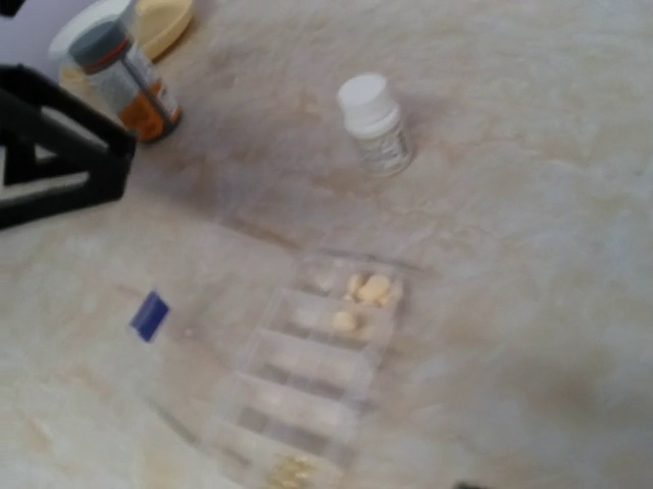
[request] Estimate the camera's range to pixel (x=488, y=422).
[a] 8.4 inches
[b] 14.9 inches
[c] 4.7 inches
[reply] [a]
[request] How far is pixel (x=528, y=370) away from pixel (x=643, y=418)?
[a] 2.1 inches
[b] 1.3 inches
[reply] [a]
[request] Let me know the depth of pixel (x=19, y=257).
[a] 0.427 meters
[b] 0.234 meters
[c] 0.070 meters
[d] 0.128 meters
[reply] [a]
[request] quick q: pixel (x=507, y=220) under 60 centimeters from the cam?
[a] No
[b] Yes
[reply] [b]
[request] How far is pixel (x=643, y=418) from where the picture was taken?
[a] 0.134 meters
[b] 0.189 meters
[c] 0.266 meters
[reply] [b]
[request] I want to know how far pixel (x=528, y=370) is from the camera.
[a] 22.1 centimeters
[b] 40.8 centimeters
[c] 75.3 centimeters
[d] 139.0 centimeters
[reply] [a]
